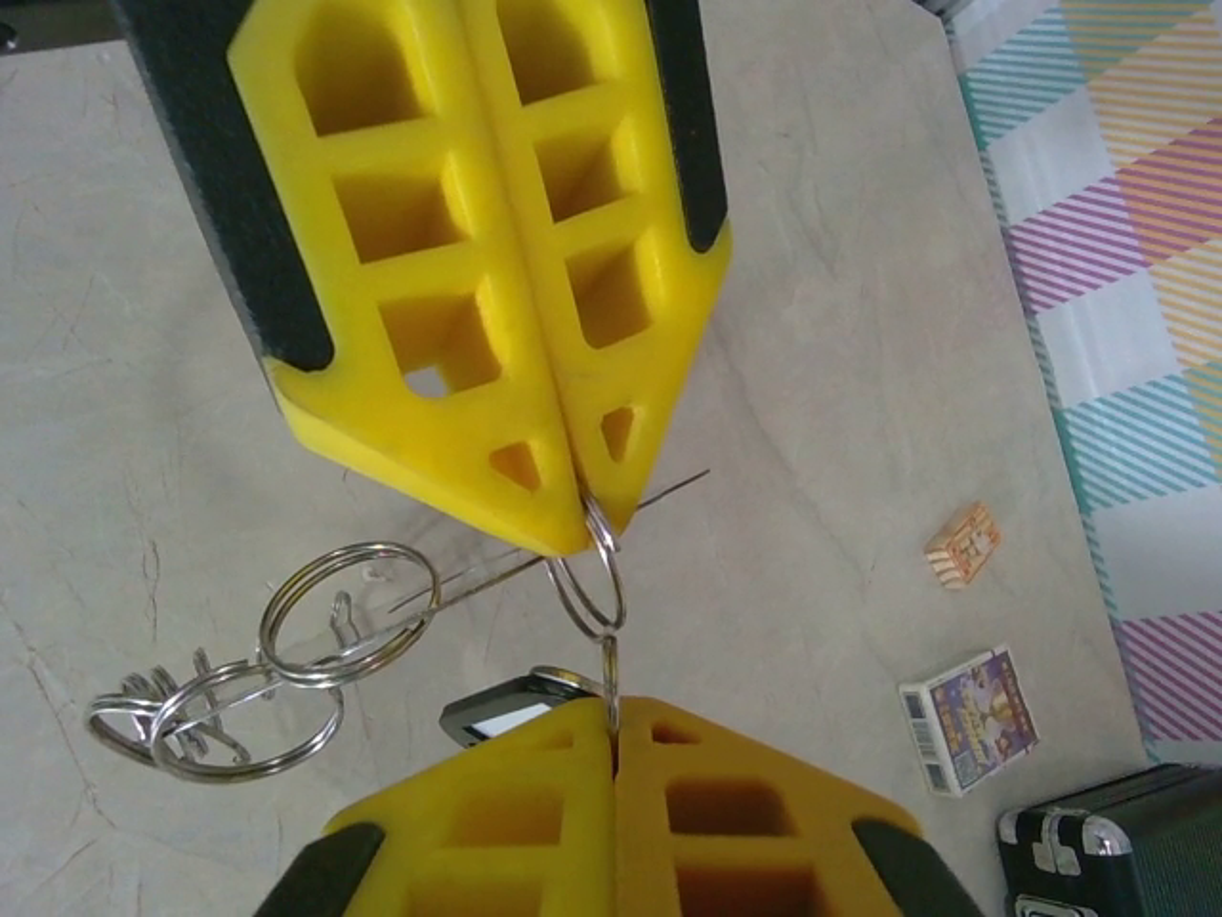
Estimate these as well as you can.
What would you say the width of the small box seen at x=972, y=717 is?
Approximately 5.8 cm
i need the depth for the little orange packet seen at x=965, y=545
Approximately 45.5 cm
